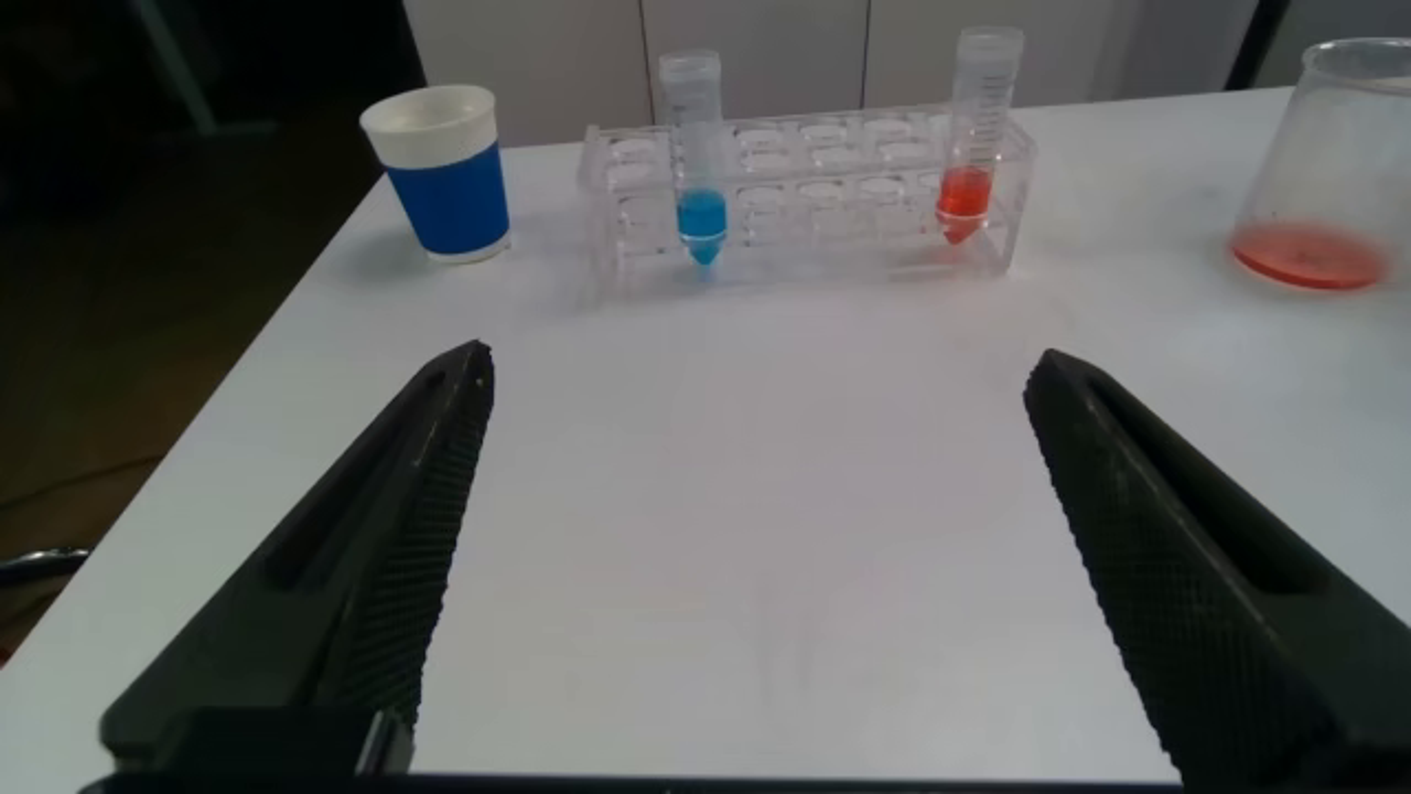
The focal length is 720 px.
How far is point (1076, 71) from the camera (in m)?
1.06
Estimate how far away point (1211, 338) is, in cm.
35.0
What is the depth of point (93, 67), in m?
2.51
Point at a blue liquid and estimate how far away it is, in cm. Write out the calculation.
Pixel: (697, 201)
Edge pixels: (702, 188), (702, 263)
Span in the image = 263 − 188 = 75 px
Actual span ≈ 4.2 cm
Depth = focal length × actual span ÷ span in the image = 720 × 4.2 ÷ 75 = 40.3 cm
